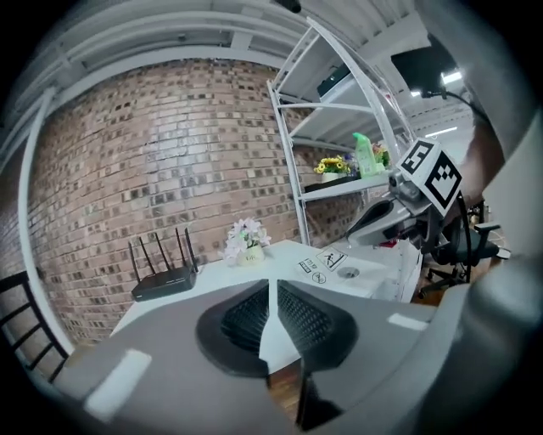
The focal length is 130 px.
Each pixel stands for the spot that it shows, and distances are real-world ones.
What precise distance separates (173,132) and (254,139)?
494mm

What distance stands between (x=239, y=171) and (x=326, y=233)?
2.591ft

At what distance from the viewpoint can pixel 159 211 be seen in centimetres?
53.5

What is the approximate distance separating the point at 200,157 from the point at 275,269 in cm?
68.5

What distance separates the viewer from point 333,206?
3.324 ft

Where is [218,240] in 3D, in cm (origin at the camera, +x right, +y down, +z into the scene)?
(-28.0, 13.4, 65.8)

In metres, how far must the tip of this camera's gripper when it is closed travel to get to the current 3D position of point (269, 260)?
0.46

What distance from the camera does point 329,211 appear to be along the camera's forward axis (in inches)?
39.10

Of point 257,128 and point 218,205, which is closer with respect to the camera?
point 218,205

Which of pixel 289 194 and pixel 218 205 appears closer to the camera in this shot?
pixel 218 205

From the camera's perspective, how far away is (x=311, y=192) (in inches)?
27.14

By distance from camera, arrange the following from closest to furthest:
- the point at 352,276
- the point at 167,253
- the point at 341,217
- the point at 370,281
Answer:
the point at 370,281, the point at 352,276, the point at 167,253, the point at 341,217

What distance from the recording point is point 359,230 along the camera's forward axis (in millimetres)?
172

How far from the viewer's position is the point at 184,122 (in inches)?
22.55

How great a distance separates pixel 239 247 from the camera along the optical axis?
0.47m

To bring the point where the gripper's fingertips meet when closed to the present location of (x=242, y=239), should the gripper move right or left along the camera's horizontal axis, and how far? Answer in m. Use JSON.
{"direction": "left", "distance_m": 0.116}

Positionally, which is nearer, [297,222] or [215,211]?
[215,211]

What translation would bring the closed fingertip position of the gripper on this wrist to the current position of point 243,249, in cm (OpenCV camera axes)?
(-10.6, 7.1, 35.3)

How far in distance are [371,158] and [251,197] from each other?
0.64 meters

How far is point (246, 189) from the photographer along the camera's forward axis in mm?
726

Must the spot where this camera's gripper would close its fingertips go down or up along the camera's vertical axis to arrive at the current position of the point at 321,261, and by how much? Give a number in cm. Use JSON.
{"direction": "down", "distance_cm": 11.3}

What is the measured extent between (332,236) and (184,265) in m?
1.05

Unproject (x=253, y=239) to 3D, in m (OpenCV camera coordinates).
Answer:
(-0.069, 0.094, 0.512)

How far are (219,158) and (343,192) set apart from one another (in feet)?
2.18

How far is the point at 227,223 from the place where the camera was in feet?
2.23

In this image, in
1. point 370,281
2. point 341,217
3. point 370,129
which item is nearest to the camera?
point 370,281

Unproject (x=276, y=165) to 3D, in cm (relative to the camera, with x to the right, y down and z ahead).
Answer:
(3.9, -33.6, 80.6)
